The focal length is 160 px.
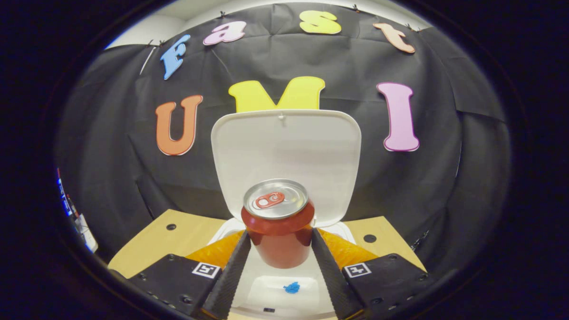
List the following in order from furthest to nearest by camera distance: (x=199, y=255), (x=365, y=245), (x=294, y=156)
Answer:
(x=365, y=245), (x=294, y=156), (x=199, y=255)

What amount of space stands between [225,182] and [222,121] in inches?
3.99

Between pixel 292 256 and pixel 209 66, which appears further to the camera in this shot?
pixel 209 66

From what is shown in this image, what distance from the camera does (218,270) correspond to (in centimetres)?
6.1

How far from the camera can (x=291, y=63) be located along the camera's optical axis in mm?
464

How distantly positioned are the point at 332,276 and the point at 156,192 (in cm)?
98.8

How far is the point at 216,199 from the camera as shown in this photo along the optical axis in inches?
24.04

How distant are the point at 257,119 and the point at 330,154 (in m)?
0.104

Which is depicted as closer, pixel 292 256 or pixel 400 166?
pixel 292 256

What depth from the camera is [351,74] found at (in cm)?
44.4

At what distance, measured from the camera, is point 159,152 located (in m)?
0.575

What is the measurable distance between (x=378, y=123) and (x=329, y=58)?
0.338 metres

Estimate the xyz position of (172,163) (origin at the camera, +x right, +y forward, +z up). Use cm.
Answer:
(-53.7, 58.4, -1.3)

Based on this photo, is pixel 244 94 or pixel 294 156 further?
pixel 244 94

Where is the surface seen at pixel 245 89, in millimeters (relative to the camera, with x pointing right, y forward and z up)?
(-143, 502, 300)

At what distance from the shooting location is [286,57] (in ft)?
1.509

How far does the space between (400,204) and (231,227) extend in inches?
27.68

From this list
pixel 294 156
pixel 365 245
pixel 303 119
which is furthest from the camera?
pixel 365 245

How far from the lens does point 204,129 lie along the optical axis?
1.814 feet

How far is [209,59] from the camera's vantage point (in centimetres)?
48.7

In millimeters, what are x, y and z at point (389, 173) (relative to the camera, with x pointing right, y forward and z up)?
(409, 491, -58)

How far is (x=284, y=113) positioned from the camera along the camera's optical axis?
17.4 cm

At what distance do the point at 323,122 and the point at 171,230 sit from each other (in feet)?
2.547
